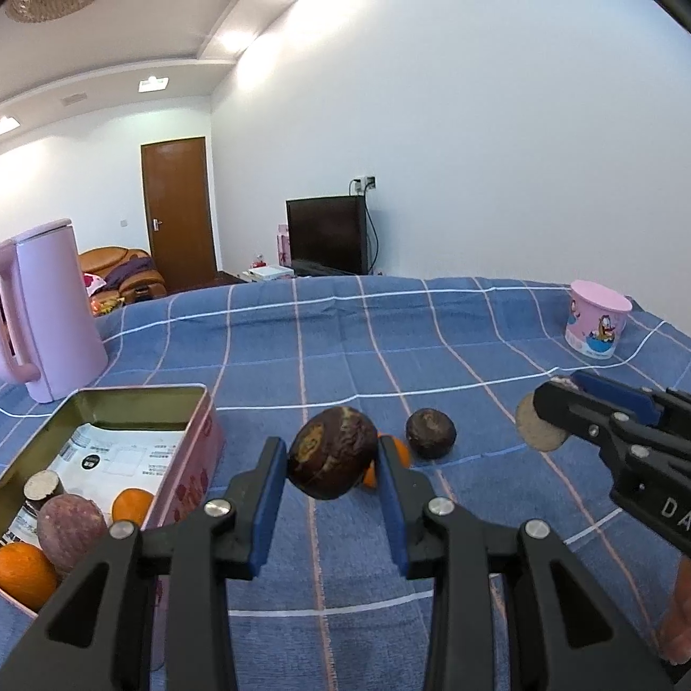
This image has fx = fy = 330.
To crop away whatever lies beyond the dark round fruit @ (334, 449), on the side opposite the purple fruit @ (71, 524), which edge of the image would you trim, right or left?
right
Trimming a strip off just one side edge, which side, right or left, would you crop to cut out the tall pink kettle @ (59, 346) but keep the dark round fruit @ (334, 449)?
left
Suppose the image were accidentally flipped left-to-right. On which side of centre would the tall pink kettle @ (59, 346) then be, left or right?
right
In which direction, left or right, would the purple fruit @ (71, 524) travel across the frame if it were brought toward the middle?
right
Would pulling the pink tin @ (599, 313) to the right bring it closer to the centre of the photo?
no
